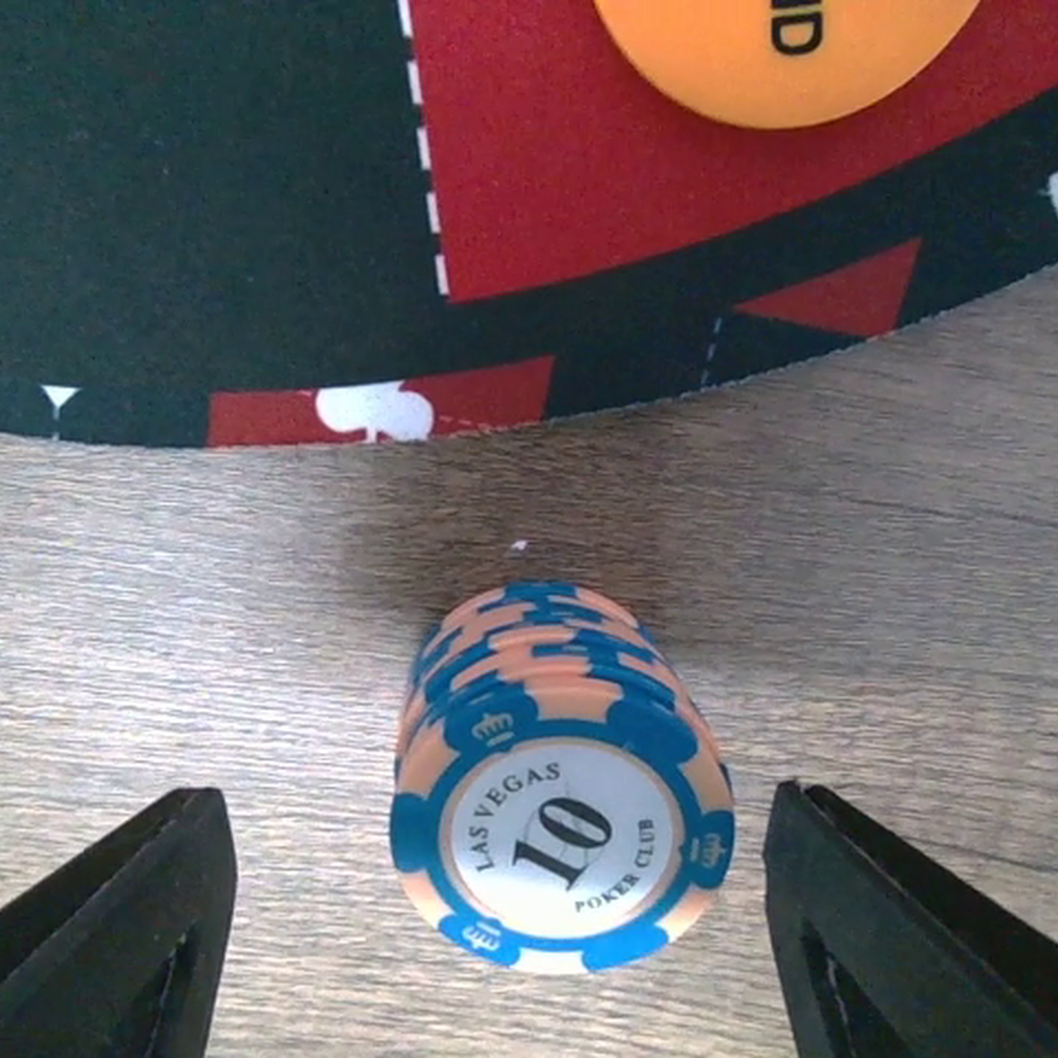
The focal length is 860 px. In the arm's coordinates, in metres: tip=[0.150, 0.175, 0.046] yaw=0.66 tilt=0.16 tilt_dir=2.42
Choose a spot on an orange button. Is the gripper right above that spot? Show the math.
Orange button: at (761, 65)
Spot straight below the gripper: (499, 833)
Error right in the picture ~ 0.029 m
Error up in the picture ~ 0.084 m
Picture right, in the arm's axes = (cos(yaw), sin(yaw)) = (cos(0.66), sin(0.66)) = (0.790, 0.613)
Picture up, in the arm's axes = (-sin(yaw), cos(yaw)) = (-0.613, 0.790)
Move = error right * picture right + error up * picture up = 0.029 * (0.790, 0.613) + 0.084 * (-0.613, 0.790) = (-0.029, 0.084) m
Goal = tip + move = (0.150, 0.175) + (-0.029, 0.084) = (0.121, 0.259) m
Length of the move = sqrt((-0.029)**2 + 0.084**2) = 0.089 m
Lined up (within 0.02 m)? 0.089 >= 0.02, so no
